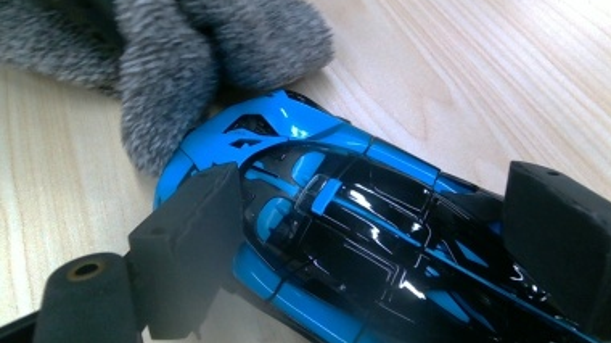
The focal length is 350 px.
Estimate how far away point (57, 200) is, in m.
0.133
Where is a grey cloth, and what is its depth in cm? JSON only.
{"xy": [211, 33], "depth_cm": 12.5}
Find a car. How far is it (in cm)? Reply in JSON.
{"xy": [370, 255], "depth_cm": 8.9}
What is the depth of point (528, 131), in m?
0.150
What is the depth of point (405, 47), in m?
0.173
